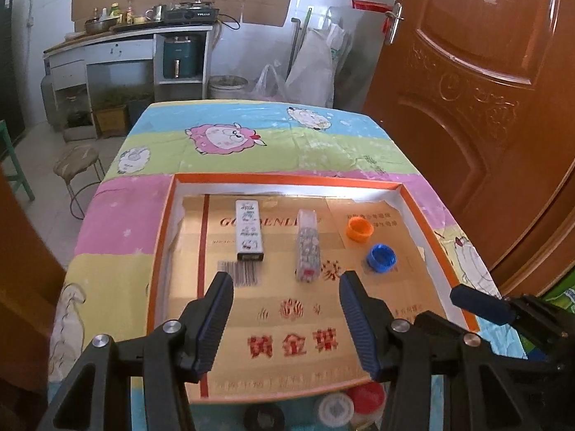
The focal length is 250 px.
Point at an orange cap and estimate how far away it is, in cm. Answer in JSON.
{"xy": [359, 229], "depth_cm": 28.6}
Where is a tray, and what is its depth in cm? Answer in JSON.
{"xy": [161, 253], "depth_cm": 20.6}
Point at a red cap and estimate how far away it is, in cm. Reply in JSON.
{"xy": [368, 397], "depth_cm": 15.4}
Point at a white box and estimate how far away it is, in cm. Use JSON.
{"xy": [250, 229], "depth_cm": 25.0}
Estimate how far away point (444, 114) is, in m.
0.610
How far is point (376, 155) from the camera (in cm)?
45.5
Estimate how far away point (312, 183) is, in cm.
31.0
